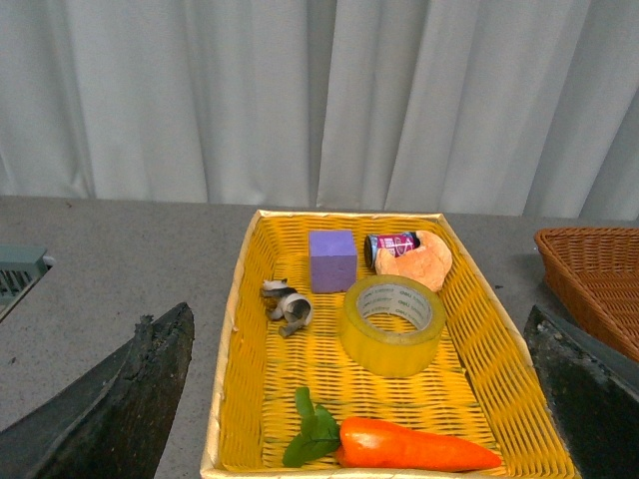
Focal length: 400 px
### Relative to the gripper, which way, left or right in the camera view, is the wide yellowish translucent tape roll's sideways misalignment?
right

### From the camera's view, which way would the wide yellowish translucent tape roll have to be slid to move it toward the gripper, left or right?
left

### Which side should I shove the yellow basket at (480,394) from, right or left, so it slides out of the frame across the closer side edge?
left

